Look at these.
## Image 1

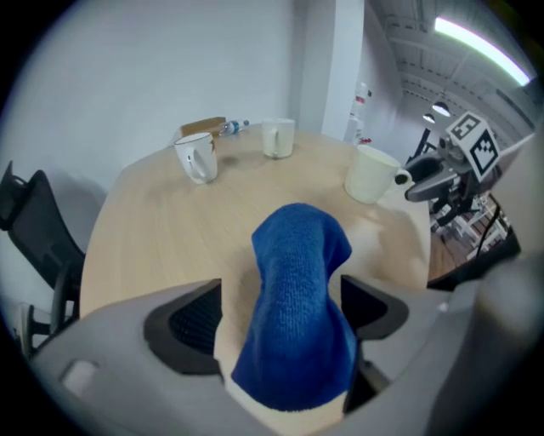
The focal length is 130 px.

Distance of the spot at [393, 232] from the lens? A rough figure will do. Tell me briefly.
Its depth is about 0.18 metres.

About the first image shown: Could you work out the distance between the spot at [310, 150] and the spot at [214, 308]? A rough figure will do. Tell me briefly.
They're about 0.48 metres apart.

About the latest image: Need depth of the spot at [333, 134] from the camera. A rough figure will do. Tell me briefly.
Roughly 0.98 metres from the viewpoint.

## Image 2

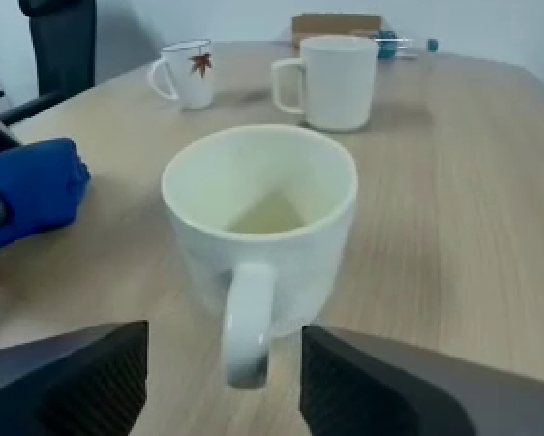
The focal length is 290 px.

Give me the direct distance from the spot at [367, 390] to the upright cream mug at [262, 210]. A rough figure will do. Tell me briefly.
Just about 0.12 metres.

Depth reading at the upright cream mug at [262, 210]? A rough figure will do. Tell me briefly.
The upright cream mug at [262, 210] sits about 0.18 metres away.

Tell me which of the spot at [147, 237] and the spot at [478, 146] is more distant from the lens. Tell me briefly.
That's the spot at [478, 146].

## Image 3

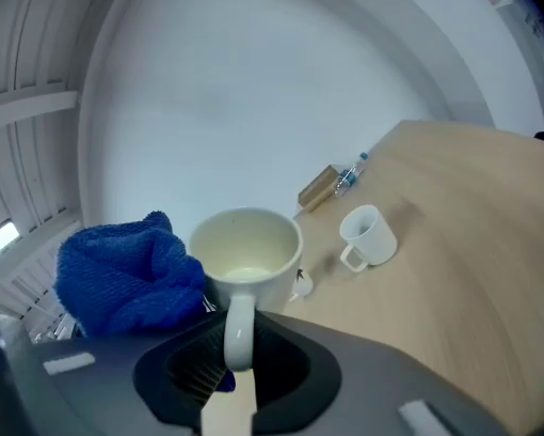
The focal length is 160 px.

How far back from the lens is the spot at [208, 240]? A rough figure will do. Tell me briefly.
Maybe 0.12 metres.

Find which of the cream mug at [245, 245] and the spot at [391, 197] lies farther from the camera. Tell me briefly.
The spot at [391, 197] is further away.

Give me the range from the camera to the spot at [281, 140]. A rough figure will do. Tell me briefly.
Depth: 0.77 metres.

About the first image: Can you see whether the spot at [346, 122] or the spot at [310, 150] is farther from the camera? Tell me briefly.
The spot at [346, 122] is the farther one.

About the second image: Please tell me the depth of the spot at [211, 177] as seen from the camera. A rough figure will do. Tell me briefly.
0.16 metres.

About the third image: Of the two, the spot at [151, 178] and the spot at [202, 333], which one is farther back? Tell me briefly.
I think the spot at [151, 178].

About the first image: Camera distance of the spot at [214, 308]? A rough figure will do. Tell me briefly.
It's about 0.06 metres away.

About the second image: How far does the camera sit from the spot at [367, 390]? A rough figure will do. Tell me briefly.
Estimated at 0.06 metres.

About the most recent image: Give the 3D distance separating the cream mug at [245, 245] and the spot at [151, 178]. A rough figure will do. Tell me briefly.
approx 1.21 metres

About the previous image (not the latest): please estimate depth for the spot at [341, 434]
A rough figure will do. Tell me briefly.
Estimated at 0.07 metres.

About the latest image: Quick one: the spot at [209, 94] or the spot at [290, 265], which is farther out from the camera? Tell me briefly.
The spot at [209, 94] is deeper.

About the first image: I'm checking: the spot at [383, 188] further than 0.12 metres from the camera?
Yep.

